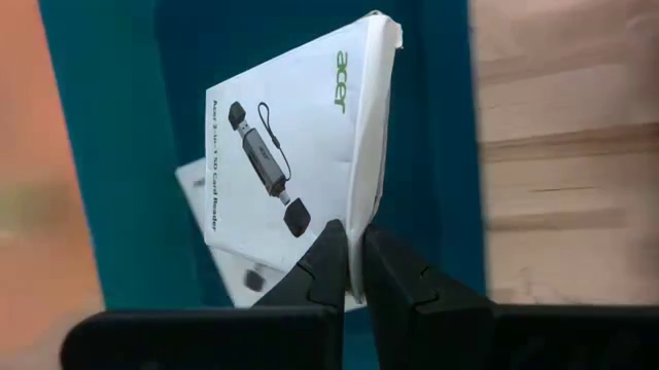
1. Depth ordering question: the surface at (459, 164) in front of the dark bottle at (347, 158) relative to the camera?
Not in the image.
2. What's the 3D distance the surface at (279, 191) to the white printed card at (288, 176) in centimetres?
0.8 centimeters.
3. what's the real distance the surface at (340, 287) to the surface at (527, 43)
(Unit: centimetres)
17.6 centimeters.
